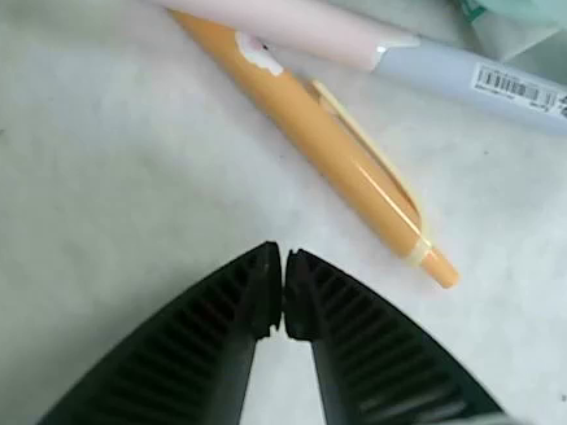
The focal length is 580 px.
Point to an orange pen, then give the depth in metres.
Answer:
(292,114), 0.130 metres

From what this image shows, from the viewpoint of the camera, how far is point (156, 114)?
0.135 m

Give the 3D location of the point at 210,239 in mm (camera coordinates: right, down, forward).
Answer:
(-16, 6, 132)

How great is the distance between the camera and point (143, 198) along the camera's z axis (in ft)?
0.439

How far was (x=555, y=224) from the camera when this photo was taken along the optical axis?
0.138m

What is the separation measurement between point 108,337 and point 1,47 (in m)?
0.068

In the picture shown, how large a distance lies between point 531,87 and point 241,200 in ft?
0.232

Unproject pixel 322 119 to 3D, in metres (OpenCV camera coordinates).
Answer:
(0.009, -0.021, 0.130)

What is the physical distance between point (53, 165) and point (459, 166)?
0.304 feet

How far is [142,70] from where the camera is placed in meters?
0.135

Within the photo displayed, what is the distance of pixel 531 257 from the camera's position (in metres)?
0.137

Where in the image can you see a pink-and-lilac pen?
[318,29]

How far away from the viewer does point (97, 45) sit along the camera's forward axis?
13.5 cm

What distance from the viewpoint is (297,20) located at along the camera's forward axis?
119mm

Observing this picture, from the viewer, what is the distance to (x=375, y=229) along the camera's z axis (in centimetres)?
13.1
